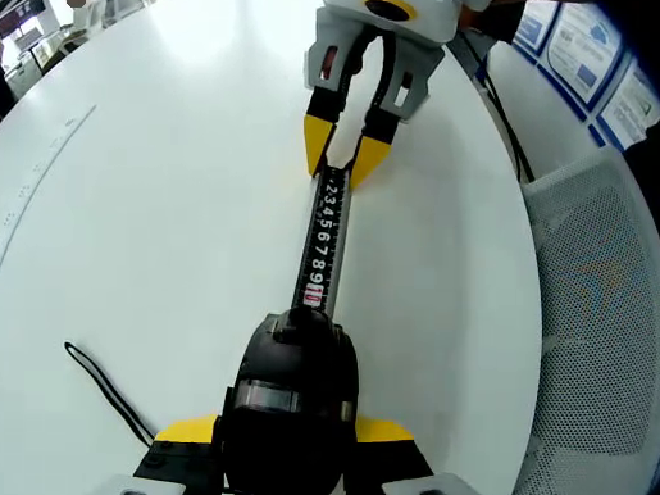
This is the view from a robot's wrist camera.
* **the black tape measure case located at [288, 409] z-depth (mm):** 71
* **spatial distance point [473, 196] to point [90, 287] (mm):** 357
* **point [146, 80] distance to camera (mm):** 296
